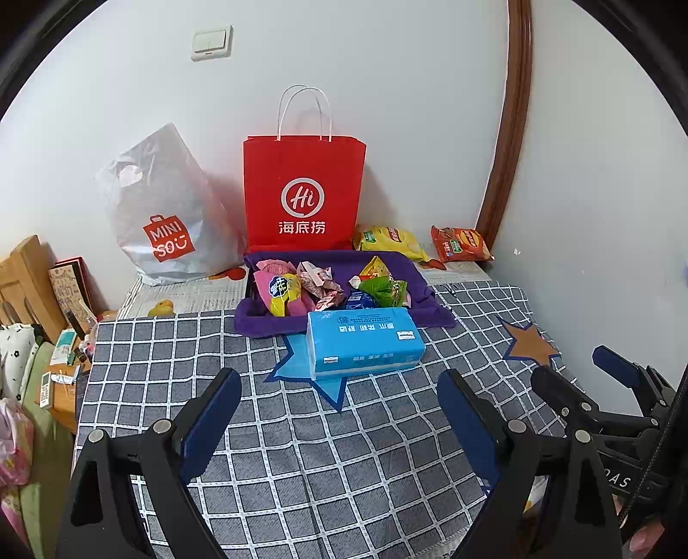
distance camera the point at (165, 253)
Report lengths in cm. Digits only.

43.3

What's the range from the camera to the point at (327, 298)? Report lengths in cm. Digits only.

43.7

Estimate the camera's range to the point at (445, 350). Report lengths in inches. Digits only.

16.6

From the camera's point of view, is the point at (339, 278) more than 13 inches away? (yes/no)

yes

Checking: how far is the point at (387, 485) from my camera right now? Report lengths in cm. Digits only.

24.8

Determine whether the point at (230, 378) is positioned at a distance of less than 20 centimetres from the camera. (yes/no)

yes

